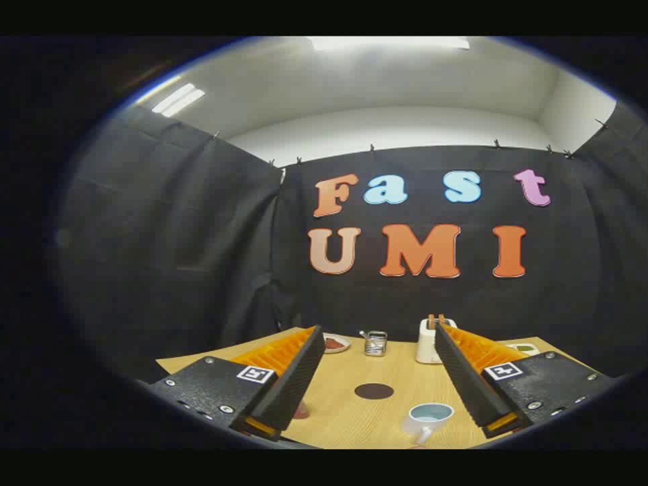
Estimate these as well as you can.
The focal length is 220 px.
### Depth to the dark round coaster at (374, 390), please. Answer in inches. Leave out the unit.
18.7

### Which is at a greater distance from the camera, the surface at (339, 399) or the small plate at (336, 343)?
small plate at (336, 343)

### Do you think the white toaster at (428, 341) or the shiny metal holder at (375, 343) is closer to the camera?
white toaster

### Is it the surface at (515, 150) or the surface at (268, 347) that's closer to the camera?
surface at (268, 347)

